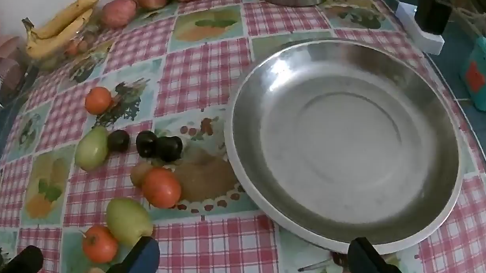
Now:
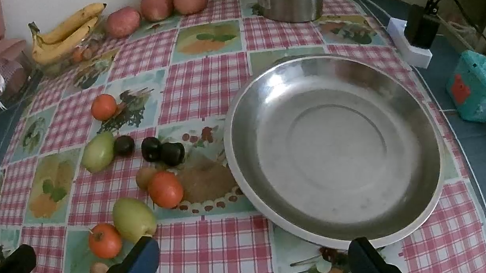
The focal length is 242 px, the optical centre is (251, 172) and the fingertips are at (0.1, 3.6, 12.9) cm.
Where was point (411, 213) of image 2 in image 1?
[430, 210]
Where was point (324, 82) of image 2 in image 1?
[333, 67]
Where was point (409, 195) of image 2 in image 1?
[427, 191]
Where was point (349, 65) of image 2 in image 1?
[359, 50]
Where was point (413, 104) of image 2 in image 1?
[429, 92]
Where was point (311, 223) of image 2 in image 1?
[321, 222]
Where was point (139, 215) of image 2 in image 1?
[133, 216]
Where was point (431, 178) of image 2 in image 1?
[449, 172]
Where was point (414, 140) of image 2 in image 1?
[431, 131]
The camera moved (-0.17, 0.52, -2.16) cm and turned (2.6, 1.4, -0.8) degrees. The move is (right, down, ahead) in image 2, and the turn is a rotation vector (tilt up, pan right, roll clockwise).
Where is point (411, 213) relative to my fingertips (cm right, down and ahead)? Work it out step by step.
Same point in image 1: (430, 210)
Lens distortion: too large to triangulate
Estimated depth: about 18.5 cm
Right of the camera: about 14.6 cm
Down from the camera: about 3.8 cm
From the fingertips = (right, down, depth) - fingertips = (14.6, 3.8, 18.5) - (0.1, 3.6, 12.9) = (14.5, 0.2, 5.6) cm
If I closed now, would that point be between the fingertips? no
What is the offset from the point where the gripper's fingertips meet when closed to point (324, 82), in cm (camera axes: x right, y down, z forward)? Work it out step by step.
Same point in image 1: (333, 67)
Lens distortion: too large to triangulate
Estimated depth: about 28.3 cm
Right of the camera: about 9.2 cm
Down from the camera: about -11.5 cm
From the fingertips = (right, down, depth) - fingertips = (9.2, -11.5, 28.3) - (0.1, 3.6, 12.9) = (9.1, -15.1, 15.4) cm
If I closed now, would that point be between the fingertips? no
